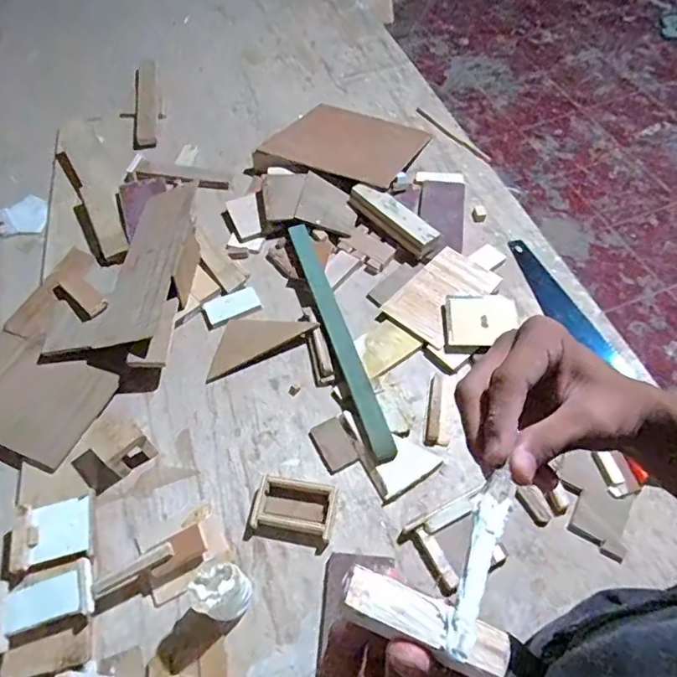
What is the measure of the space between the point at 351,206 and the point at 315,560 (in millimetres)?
690

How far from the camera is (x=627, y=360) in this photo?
2.961 ft

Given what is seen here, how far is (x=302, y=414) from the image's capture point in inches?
34.31

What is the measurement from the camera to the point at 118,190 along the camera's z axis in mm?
1112

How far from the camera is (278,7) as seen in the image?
169.6 cm

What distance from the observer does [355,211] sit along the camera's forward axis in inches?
42.52

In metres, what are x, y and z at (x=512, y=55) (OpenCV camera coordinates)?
(0.826, -1.343, 2.449)

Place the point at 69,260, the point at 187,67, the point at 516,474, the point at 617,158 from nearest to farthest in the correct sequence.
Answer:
the point at 516,474 < the point at 69,260 < the point at 187,67 < the point at 617,158

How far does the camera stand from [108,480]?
2.648 ft

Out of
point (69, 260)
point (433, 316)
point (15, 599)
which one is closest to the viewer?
point (15, 599)

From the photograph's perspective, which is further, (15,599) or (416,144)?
(416,144)

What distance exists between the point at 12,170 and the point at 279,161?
0.66 metres

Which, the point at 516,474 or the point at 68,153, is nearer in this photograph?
the point at 516,474

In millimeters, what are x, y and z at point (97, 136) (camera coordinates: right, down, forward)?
(-579, -486, 1239)

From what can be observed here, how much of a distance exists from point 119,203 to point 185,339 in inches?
14.64

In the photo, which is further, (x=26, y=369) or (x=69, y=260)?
(x=69, y=260)

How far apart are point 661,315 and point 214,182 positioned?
54.05 inches

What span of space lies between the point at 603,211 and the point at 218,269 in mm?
1495

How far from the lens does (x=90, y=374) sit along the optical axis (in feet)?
2.94

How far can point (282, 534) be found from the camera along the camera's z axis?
2.483 ft

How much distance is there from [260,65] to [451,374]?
44.89 inches

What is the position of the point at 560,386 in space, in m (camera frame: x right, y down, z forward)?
(0.125, 0.027, 0.291)

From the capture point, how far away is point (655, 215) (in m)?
1.80
